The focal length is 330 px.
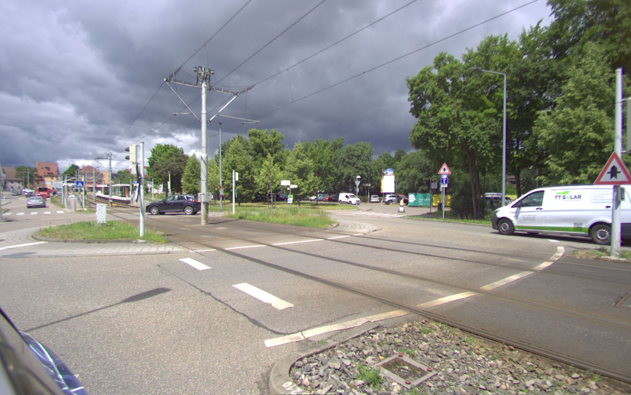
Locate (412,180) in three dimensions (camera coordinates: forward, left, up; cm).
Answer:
(4948, -1545, 231)

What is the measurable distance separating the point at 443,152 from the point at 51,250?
77.7 ft

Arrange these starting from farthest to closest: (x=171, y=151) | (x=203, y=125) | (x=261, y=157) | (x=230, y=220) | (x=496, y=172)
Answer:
(x=171, y=151), (x=261, y=157), (x=496, y=172), (x=230, y=220), (x=203, y=125)

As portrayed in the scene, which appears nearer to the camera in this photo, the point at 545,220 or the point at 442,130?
the point at 545,220

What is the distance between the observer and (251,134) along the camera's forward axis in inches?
2336

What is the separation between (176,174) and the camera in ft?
223

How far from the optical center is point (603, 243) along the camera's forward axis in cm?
957

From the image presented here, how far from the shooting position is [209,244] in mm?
9737

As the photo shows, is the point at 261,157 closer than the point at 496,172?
No

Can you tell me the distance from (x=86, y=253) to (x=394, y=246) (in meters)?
7.97

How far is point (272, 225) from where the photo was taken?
16180 millimetres

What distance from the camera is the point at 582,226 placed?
10.6m

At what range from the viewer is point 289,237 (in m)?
10.9

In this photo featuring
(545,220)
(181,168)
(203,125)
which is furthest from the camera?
(181,168)

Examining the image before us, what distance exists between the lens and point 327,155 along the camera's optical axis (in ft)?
164

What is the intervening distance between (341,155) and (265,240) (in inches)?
2059

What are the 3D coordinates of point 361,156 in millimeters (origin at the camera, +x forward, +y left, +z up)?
(59995, -9311, 7044)

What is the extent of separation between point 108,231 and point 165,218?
36.0ft

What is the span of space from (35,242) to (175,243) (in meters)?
5.01

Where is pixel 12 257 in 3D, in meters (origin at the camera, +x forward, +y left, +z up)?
(8.21, 7.45, -1.49)

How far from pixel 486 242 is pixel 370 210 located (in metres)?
31.3

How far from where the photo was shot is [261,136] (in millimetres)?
62406

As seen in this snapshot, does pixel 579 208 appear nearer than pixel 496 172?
Yes
